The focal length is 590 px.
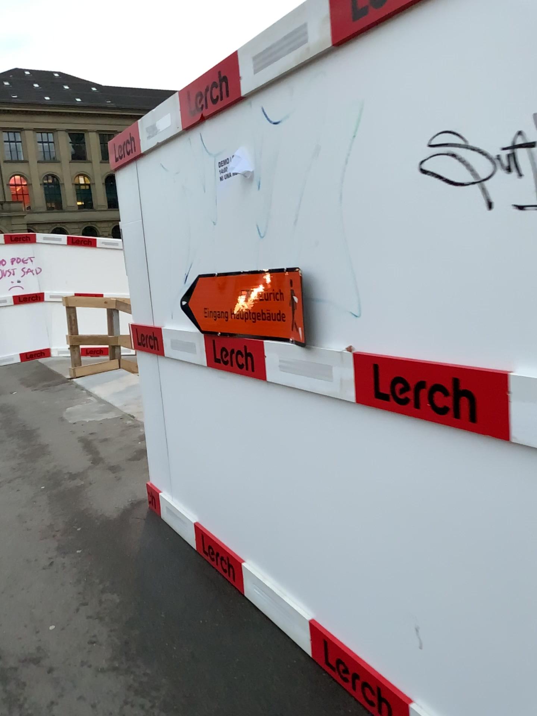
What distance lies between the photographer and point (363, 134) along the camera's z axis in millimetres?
1515

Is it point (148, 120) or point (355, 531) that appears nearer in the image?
point (355, 531)

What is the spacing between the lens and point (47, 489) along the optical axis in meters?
3.92

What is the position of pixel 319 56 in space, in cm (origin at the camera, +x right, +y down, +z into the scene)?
(14, -80, 161)

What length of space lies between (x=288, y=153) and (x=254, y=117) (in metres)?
0.24

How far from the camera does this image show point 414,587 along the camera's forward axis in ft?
5.27

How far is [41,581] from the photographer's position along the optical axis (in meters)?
2.78

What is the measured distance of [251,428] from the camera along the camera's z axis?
2.29 metres

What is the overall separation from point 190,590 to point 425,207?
197 cm

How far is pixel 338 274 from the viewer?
5.59ft

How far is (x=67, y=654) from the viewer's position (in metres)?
2.22

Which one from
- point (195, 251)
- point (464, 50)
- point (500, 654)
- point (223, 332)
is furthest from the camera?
point (195, 251)

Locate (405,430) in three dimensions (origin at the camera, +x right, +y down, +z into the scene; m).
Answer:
(0.36, 0.21, 1.55)

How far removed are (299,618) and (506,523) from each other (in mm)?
1123

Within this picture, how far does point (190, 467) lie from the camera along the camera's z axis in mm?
2965

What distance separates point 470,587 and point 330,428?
1.99ft

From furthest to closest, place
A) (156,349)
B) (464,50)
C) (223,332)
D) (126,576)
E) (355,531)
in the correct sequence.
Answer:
1. (156,349)
2. (126,576)
3. (223,332)
4. (355,531)
5. (464,50)

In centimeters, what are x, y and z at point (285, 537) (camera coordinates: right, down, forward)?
(7, 70, 222)

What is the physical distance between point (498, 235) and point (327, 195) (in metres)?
0.59

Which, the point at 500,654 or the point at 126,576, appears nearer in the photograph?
the point at 500,654

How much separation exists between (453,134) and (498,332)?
436 millimetres

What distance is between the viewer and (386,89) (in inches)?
56.1
